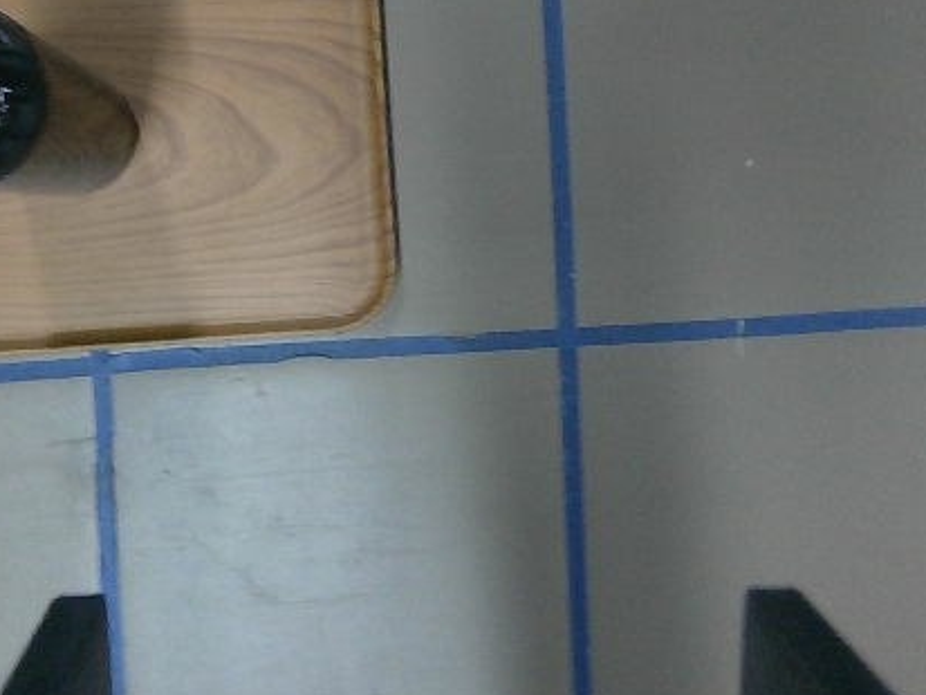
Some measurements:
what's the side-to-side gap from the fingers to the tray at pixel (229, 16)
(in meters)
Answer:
0.068m left
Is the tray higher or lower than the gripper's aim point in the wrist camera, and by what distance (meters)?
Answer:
0.134m up
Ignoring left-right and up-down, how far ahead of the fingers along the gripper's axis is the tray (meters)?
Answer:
approximately 0.390m
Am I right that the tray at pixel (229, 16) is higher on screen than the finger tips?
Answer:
yes
